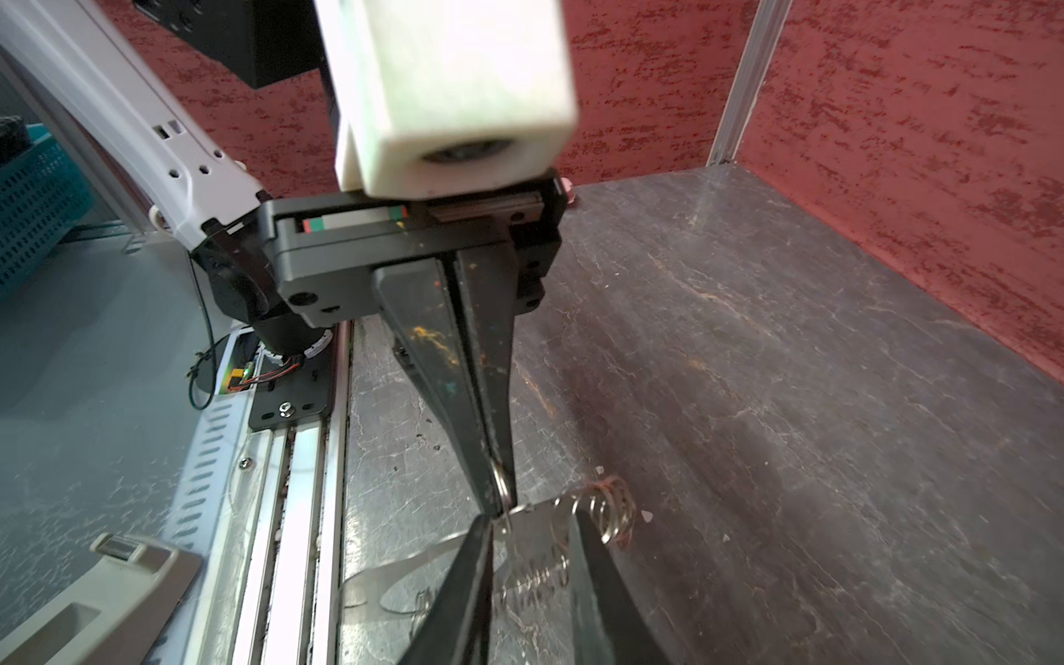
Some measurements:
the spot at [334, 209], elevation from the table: 25.2 centimeters
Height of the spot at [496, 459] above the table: 20.2 centimeters
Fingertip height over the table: 20.9 centimeters
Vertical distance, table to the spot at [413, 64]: 29.9 centimeters
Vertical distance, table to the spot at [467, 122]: 29.2 centimeters
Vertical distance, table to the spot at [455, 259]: 23.8 centimeters
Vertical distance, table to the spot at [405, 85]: 29.7 centimeters
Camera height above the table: 31.2 centimeters
